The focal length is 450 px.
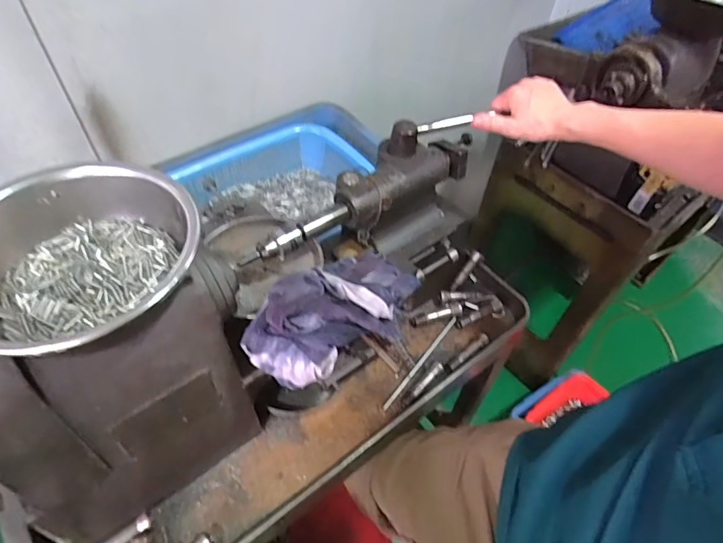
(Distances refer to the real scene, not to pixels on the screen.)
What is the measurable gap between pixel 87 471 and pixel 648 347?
1590mm

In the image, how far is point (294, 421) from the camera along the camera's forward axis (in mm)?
607

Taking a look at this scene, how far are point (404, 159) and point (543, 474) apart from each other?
0.367 meters

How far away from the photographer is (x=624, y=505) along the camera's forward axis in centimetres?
29.3

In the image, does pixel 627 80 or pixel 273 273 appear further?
pixel 627 80

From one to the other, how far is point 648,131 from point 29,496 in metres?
0.668

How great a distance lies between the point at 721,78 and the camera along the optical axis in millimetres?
902

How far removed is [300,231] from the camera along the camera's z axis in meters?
0.489

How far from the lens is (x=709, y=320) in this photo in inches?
64.62

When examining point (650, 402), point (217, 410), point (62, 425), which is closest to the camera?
point (650, 402)

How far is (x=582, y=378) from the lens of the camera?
4.011 ft

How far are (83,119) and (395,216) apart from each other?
51.7cm

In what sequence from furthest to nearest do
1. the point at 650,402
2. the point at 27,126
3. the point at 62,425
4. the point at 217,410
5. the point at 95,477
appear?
the point at 27,126 → the point at 217,410 → the point at 95,477 → the point at 62,425 → the point at 650,402

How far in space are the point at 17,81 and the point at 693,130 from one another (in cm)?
82.7

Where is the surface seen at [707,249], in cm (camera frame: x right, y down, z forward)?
(127.3, -8.0, 167.4)

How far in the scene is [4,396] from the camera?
1.102 ft

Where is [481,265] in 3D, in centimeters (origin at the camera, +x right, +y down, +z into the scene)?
(19.7, -0.9, 74.5)

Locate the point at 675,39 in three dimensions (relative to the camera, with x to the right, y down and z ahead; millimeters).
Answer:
(509, -376, 736)

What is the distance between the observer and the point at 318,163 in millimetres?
841

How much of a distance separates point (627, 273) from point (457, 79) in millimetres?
791

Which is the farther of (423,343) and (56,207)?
(423,343)

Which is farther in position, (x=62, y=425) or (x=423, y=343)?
(x=423, y=343)

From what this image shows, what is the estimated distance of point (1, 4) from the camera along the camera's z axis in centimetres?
56.9
